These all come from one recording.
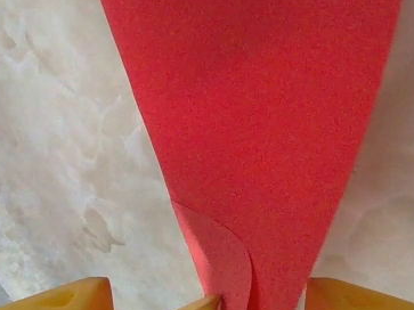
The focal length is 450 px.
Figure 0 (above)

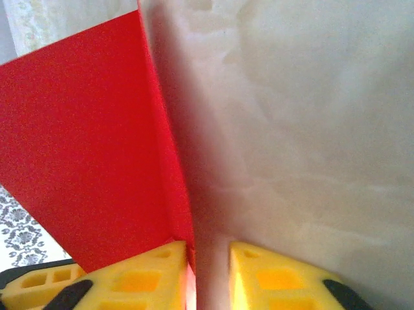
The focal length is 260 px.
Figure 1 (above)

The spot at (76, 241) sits 0.110 m from the camera.
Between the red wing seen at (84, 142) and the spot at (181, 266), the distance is 0.064 m.
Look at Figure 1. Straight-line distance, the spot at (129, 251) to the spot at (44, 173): 0.051 m.
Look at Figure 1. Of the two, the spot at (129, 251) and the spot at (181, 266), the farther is the spot at (129, 251).
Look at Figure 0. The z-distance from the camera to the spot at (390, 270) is 0.115 m.
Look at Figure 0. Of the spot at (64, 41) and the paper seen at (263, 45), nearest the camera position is the paper seen at (263, 45).
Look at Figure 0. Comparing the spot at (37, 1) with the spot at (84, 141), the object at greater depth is the spot at (84, 141).
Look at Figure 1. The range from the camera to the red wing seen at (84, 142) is 0.104 m.
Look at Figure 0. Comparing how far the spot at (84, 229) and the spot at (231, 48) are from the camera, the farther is the spot at (84, 229).
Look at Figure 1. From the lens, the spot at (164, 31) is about 0.103 m away.
